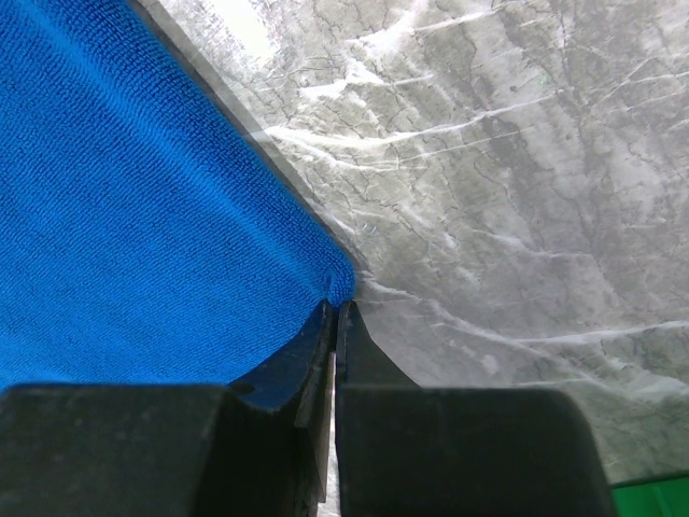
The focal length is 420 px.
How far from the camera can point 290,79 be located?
114mm

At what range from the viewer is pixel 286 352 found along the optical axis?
96 millimetres

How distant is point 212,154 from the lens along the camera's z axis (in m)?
0.126

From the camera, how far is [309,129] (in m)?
0.120

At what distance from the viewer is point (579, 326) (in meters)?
0.135

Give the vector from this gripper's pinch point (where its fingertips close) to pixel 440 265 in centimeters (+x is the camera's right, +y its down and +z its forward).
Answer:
(3.3, -1.6, -1.5)

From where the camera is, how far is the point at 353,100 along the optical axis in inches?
4.47

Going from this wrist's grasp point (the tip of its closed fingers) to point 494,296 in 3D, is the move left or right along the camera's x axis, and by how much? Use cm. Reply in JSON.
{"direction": "right", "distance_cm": 5.1}

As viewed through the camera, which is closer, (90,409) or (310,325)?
(90,409)

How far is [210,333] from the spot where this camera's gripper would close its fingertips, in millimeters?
56

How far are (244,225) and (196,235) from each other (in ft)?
0.063

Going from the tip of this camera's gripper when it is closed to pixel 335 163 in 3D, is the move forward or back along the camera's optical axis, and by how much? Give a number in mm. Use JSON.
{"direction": "back", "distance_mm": 26}

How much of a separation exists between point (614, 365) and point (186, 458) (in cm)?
15.0

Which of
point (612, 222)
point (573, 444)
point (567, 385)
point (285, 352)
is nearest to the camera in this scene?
point (573, 444)

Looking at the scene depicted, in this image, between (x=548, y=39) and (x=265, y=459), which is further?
(x=548, y=39)

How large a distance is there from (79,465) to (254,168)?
0.105 metres

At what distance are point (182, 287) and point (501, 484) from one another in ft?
0.482

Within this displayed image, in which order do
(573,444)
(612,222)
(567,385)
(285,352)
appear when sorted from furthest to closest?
(567,385), (612,222), (285,352), (573,444)

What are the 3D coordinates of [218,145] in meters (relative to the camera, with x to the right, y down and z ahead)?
(-0.040, -0.033, 0.125)

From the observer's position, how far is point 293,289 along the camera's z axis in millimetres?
148

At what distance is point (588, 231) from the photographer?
0.390ft

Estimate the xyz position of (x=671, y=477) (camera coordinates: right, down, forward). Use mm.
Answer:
(122, 85, 160)

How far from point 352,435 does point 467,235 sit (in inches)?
4.06

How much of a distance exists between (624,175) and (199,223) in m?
0.126

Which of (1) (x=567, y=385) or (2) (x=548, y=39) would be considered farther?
(1) (x=567, y=385)

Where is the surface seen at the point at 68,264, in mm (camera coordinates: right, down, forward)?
(-110, 3, 162)

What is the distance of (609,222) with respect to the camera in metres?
0.116
